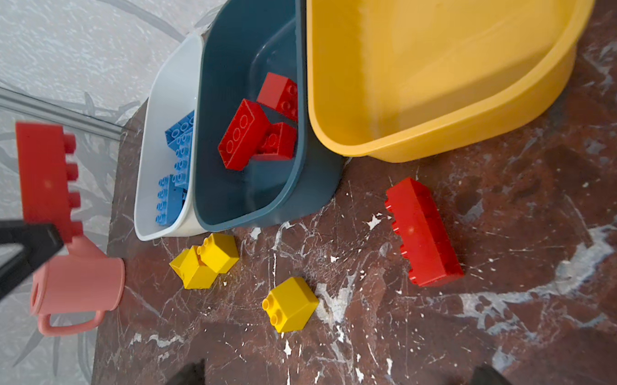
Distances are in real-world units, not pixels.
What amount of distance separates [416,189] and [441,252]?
4.2 cm

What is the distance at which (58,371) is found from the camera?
0.69 meters

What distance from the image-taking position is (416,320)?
0.21 meters

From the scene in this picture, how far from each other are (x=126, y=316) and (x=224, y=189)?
38.9 cm

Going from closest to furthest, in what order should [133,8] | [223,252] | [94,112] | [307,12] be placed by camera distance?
[307,12] < [223,252] < [133,8] < [94,112]

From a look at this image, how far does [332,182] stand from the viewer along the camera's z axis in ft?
0.86

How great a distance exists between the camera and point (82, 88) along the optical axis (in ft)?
2.43

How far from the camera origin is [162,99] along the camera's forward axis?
19.68 inches

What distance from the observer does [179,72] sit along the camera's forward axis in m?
0.48

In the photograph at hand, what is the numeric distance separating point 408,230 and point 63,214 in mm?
200

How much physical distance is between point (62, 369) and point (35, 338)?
0.08m

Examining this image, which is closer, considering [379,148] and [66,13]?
[379,148]

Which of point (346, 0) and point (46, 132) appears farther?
point (346, 0)

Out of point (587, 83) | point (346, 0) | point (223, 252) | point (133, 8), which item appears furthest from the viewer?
point (133, 8)

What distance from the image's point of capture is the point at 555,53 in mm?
123

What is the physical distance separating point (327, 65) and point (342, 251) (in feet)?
0.47

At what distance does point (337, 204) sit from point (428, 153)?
0.10 metres

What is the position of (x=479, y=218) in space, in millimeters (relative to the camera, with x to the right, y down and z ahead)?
(112, 16, 192)

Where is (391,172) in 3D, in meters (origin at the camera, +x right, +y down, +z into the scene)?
(0.068, -0.015, 0.245)

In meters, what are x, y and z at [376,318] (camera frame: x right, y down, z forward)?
(0.054, 0.091, 0.231)

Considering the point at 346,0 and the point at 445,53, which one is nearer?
the point at 445,53

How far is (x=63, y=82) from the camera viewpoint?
0.72 metres

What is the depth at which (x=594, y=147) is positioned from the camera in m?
0.16
